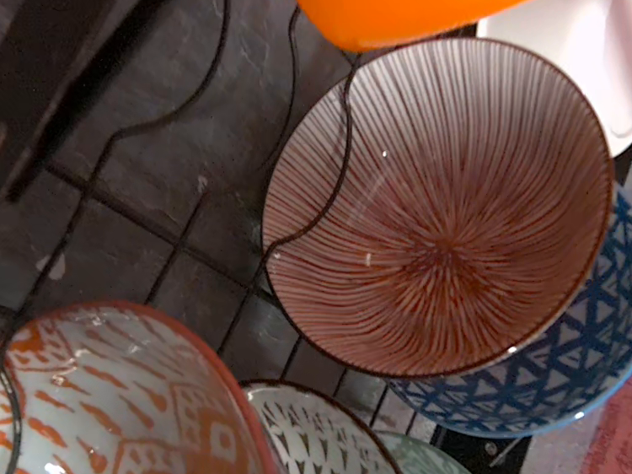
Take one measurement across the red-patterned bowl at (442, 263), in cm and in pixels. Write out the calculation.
Actual span: about 11.3 cm
Edges: (309, 339), (568, 79)
Apparent span = sqrt((568 - 309)^2 + (339 - 79)^2) = 367 px
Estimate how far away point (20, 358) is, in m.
0.139
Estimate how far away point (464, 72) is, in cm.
20.6
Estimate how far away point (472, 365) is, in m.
0.164
